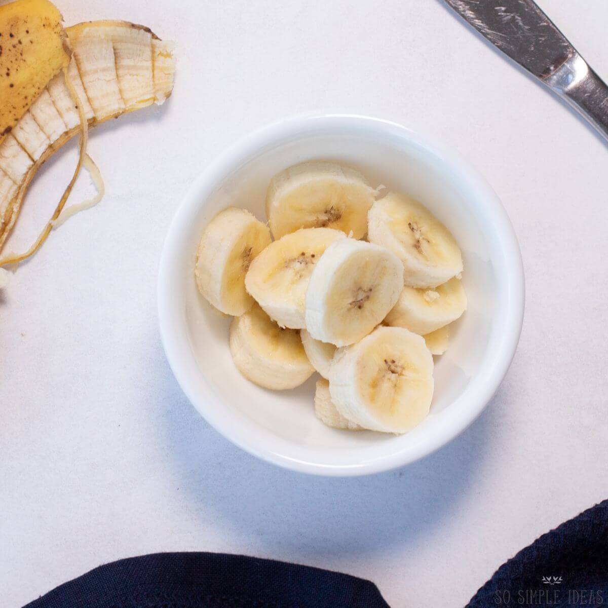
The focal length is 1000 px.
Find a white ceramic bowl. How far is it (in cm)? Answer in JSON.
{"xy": [292, 410], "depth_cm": 33.3}
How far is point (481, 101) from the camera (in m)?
0.37
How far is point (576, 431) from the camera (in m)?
0.37
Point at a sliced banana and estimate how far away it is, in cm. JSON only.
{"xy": [351, 291], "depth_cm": 30.2}
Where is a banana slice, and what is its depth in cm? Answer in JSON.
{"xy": [228, 259], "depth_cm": 31.2}
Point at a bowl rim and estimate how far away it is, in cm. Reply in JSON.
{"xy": [248, 153], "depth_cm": 30.9}
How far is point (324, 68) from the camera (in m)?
0.37
